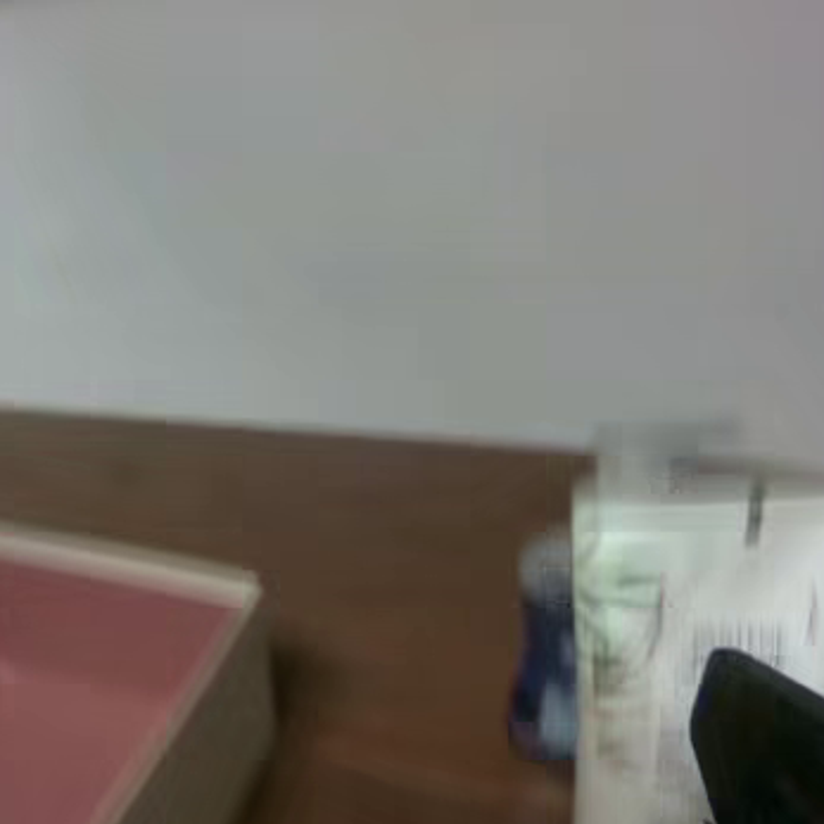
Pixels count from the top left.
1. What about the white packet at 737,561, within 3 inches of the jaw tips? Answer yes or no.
no
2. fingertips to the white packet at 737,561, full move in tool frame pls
3.7 inches to the right, 1.1 inches down and 2.8 inches forward
